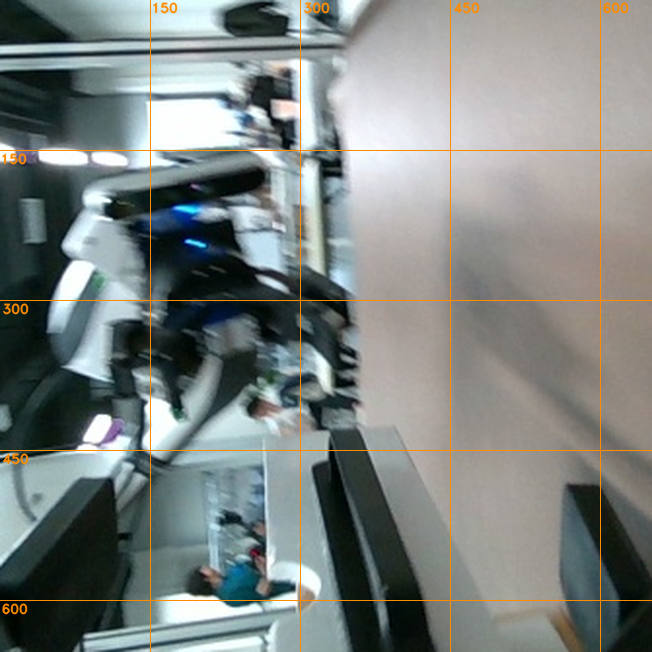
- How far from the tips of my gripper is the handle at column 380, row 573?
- approx. 42 mm
